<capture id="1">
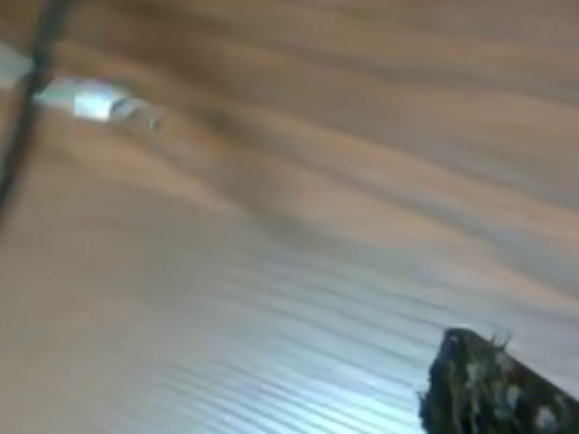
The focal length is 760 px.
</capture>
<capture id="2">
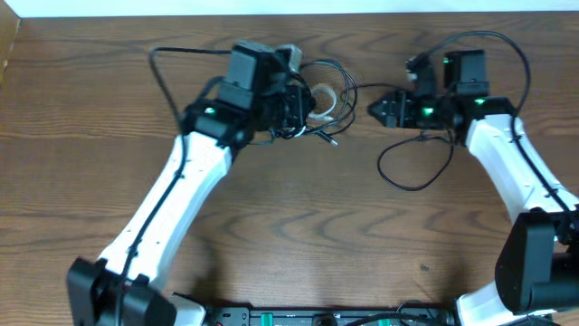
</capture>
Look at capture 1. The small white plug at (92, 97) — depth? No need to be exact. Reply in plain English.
Somewhere near 0.28 m.
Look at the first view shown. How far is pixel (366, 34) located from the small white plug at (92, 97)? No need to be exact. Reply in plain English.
Looks like 0.11 m.
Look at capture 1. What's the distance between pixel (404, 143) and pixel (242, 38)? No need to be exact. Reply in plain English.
I'd say 0.06 m.
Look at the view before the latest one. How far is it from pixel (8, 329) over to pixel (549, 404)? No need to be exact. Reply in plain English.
I get 0.25 m.
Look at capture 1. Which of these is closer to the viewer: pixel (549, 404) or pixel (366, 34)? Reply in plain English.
Closer: pixel (549, 404)
